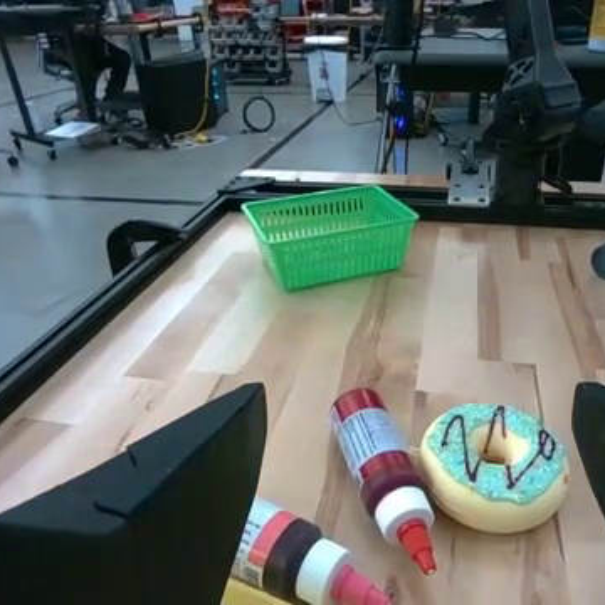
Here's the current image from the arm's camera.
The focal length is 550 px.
tcp to the red bottle located at (372, 439) along the approach axis, how far
I need it in cm.
=> 16.3 cm.
Does the extended centerline of the gripper come within 5 cm of the white cap located at (405, 506)?
=> No.
How far off is the white cap located at (405, 506) from whoever took this picture (cm)?
=> 26.8 cm.
